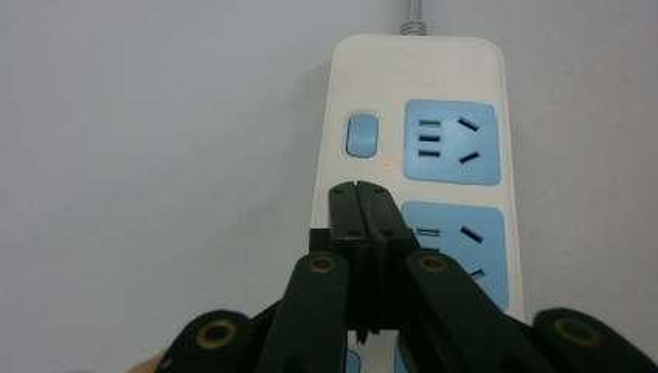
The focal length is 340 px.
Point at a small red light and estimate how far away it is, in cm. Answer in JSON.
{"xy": [387, 165], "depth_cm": 12.4}
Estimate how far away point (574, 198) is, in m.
0.143
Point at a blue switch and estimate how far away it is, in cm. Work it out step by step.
Position in the image: (360, 135)
Edge pixels: (348, 135), (377, 135)
Size in pixels = 377 - 348 = 29 px
Physical size ≈ 1.1 cm
Distance = focal length × physical size / size in pixels = 340 × 1.1 / 29 = 12.9 cm
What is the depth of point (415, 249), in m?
0.077
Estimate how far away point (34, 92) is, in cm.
18.6
